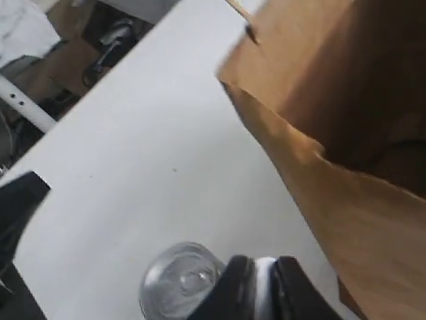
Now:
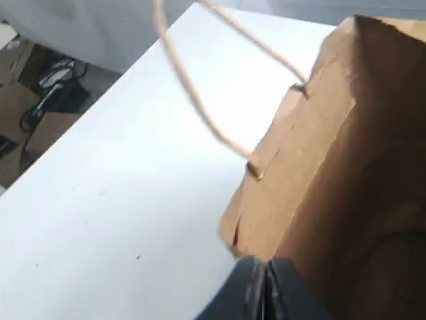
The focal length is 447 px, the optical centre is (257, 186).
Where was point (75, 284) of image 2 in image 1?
[119, 187]
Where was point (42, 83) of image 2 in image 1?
[103, 40]
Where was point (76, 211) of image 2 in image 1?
[123, 129]
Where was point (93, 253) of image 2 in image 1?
[135, 163]
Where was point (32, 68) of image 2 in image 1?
[94, 26]
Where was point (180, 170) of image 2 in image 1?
[215, 93]
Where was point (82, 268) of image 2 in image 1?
[126, 175]
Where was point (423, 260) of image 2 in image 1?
[423, 163]
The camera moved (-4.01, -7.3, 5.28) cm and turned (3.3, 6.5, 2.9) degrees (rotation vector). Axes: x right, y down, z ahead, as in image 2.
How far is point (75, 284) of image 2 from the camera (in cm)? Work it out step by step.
Match in image 1: (119, 187)
Lens distortion: small
Corrected for the turn = (119, 187) rotated by (-3.3, -6.5, -2.9) degrees = (62, 222)
Disparity in y = 222 - 284 = -62 px
Pixels from centre = 222 - 186 = 36 px
Depth = (focal length * move down - pixels from centre * move ahead) / disparity = (447 * (-7.3) - 36 * 5.28) / (-62) = (-3263.1 - 190.08) / (-62) = -3453.18 / (-62) = 55.7 cm
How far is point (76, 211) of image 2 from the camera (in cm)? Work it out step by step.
Match in image 1: (123, 129)
Lens distortion: small
Corrected for the turn = (123, 129) rotated by (-3.3, -6.5, -2.9) degrees = (64, 162)
Disparity in y = 162 - 211 = -49 px
Pixels from centre = 162 - 186 = -24 px
Depth = (focal length * move down - pixels from centre * move ahead) / disparity = (447 * (-7.3) - (-24) * 5.28) / (-49) = (-3263.1 - (-126.72)) / (-49) = -3136.38 / (-49) = 64.0 cm
